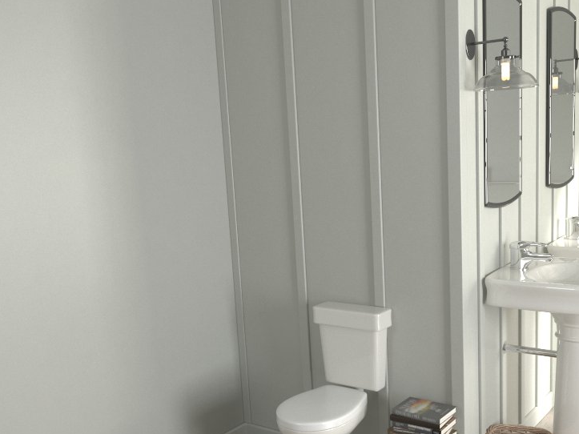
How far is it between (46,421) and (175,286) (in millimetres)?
817

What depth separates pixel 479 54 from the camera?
9.10 ft

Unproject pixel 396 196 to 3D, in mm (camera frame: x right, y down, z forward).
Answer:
(428, -81, 2871)

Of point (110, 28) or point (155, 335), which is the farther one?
point (155, 335)

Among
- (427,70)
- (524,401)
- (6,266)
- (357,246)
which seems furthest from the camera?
(524,401)

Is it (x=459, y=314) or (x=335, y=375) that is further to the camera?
(x=335, y=375)

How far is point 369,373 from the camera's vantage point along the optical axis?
115 inches

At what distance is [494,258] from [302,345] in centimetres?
94

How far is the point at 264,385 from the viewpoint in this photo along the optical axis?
3.43 m

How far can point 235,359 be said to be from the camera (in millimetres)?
3478

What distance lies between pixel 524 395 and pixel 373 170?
4.52ft

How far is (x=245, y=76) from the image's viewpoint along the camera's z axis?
325cm

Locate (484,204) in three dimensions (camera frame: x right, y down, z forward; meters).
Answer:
(0.78, -0.05, 2.87)

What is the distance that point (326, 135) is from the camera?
9.95 ft

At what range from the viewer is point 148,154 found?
118 inches

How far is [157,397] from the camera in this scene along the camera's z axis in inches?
120

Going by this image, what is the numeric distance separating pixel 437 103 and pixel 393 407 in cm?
128

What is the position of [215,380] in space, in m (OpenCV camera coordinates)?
(-0.36, 0.79, 3.36)

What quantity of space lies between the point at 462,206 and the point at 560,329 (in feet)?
2.31

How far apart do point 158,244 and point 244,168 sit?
1.87 ft

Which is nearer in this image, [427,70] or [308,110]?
[427,70]

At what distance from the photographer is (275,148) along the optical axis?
10.5ft

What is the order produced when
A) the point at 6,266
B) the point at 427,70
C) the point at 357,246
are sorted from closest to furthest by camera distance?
the point at 6,266, the point at 427,70, the point at 357,246
